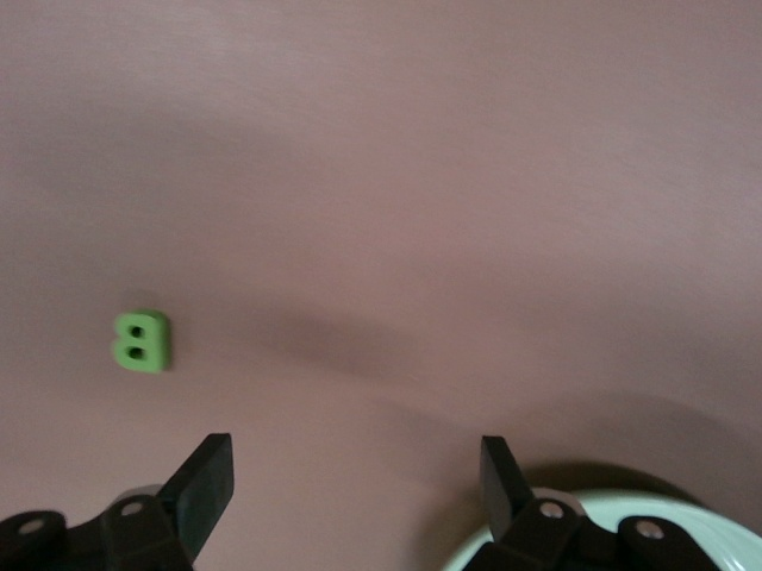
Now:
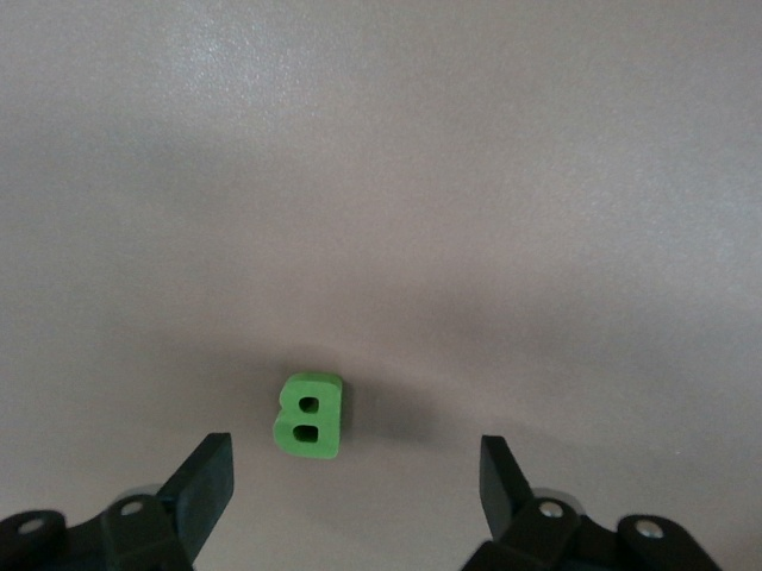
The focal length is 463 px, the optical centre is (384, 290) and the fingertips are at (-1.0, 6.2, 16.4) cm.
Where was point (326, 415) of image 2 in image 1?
[151, 341]
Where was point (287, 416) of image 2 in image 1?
[121, 339]
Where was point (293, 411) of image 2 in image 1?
[125, 335]
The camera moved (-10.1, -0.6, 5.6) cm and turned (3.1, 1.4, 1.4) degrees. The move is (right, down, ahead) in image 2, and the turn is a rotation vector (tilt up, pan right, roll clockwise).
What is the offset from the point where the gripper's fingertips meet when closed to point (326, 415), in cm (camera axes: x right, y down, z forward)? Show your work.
Match in image 1: (151, 341)
Lens distortion: small
Corrected for the turn = (151, 341) rotated by (-3.1, -1.4, -1.4) degrees = (136, 373)
Shift in x = 136 - 326 = -190 px
Pixels from centre = 136 - 384 = -248 px
Depth = (focal length × move right - pixels from centre × move ahead) / shift = (463 × (-10.1) - (-248) × 5.6) / (-190) = (-4676.3 - (-1388.8)) / (-190) = -3287.5 / (-190) = 17.3 cm
Right of the camera = (x - centre x) × depth / focal length = (326 - 384) × 17.3 / 463 = -2.2 cm
Down from the camera = (y - centre y) × depth / focal length = (415 - 290) × 17.3 / 463 = 4.7 cm
From the fingertips = (right, down, depth) - fingertips = (-2.2, 4.7, 17.3) - (-1.0, 6.2, 16.4) = (-1.2, -1.5, 0.9) cm
Is that point where the fingertips would close? maybe
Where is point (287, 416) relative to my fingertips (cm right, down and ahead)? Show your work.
Match in image 1: (121, 339)
Lens distortion: small
Corrected for the turn = (121, 339) rotated by (-3.1, -1.4, -1.4) degrees = (105, 372)
Shift in x = 105 - 287 = -182 px
Pixels from centre = 105 - 384 = -279 px
Depth = (focal length × move right - pixels from centre × move ahead) / shift = (463 × (-10.1) - (-279) × 5.6) / (-182) = (-4676.3 - (-1562.4)) / (-182) = -3113.9 / (-182) = 17.1 cm
Right of the camera = (x - centre x) × depth / focal length = (287 - 384) × 17.1 / 463 = -3.6 cm
Down from the camera = (y - centre y) × depth / focal length = (416 - 290) × 17.1 / 463 = 4.7 cm
From the fingertips = (right, down, depth) - fingertips = (-3.6, 4.7, 17.1) - (-1.0, 6.2, 16.4) = (-2.6, -1.5, 0.7) cm
Is that point where the fingertips would close? maybe
